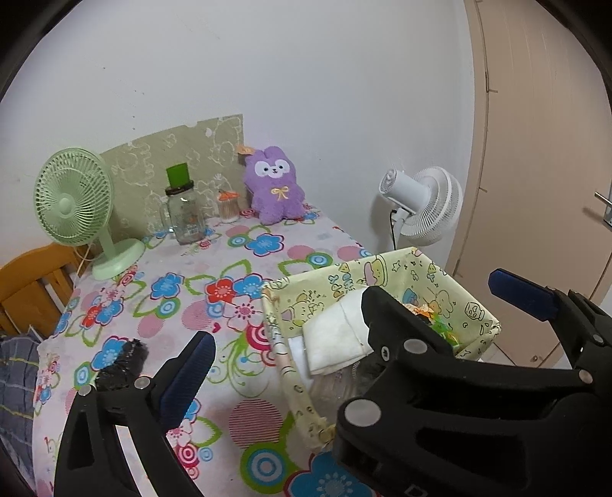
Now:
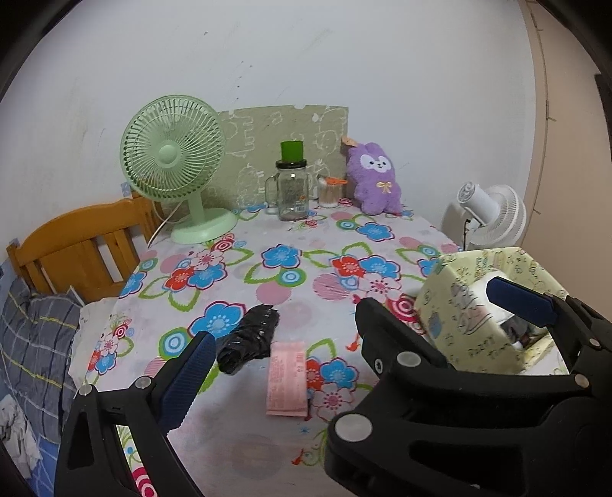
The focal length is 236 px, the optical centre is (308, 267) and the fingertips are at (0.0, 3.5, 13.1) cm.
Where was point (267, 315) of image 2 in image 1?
[132, 350]
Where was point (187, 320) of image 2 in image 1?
[91, 355]
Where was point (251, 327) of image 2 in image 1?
[119, 362]
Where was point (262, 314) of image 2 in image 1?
[129, 349]
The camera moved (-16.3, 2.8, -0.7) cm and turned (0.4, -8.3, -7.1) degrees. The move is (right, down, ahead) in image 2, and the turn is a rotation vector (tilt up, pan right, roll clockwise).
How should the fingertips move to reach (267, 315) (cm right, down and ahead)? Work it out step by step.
In image 1: (132, 350)
Lens distortion: too large to triangulate
Depth by eye ≈ 27.4 cm
Right of the camera = (x - centre x) · depth / focal length = (267 - 308) · 27.4 / 236 = -4.8 cm
Down from the camera = (y - centre y) · depth / focal length = (315 - 267) · 27.4 / 236 = 5.6 cm
Offset = (right, down, depth) - fingertips = (-4.8, 5.6, 27.4) - (0.0, 3.5, 13.1) = (-4.8, 2.1, 14.3) cm
Would the fingertips close on that exact spot? no
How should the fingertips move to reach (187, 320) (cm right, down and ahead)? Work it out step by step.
In image 1: (91, 355)
Lens distortion: too large to triangulate
Depth by eye ≈ 29.7 cm
Right of the camera ≈ -17.2 cm
Down from the camera ≈ 7.6 cm
Offset = (right, down, depth) - fingertips = (-17.2, 7.6, 29.7) - (0.0, 3.5, 13.1) = (-17.2, 4.1, 16.6) cm
Would the fingertips close on that exact spot? no
